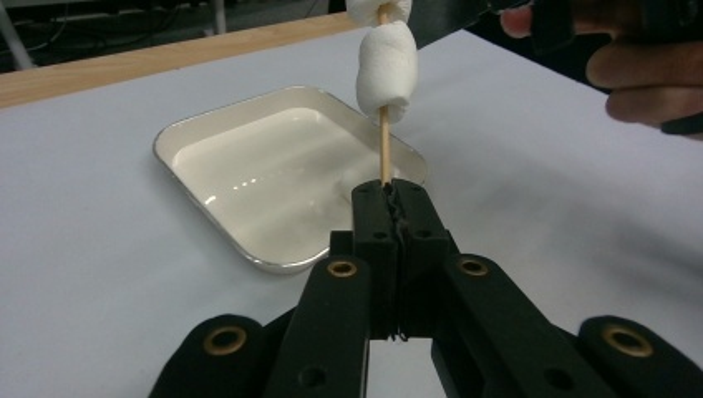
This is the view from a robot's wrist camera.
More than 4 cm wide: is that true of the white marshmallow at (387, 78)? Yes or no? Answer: no
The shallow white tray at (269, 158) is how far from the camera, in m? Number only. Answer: 0.271
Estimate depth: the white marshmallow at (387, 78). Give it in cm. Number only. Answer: 14.2
